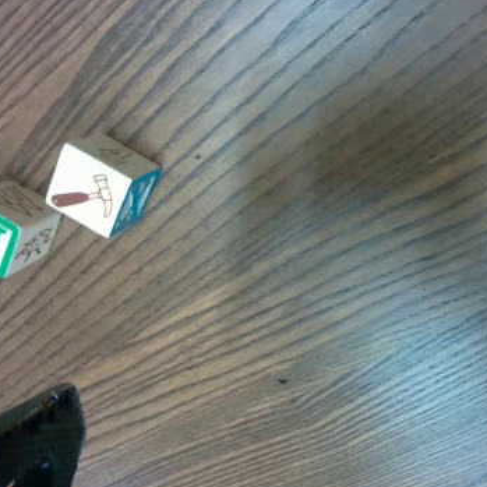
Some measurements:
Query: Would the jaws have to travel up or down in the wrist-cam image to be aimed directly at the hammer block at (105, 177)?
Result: Up.
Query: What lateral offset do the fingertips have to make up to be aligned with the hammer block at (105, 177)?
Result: 7.7 centimetres left.
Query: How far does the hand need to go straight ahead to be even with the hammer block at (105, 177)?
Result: About 10.1 centimetres.
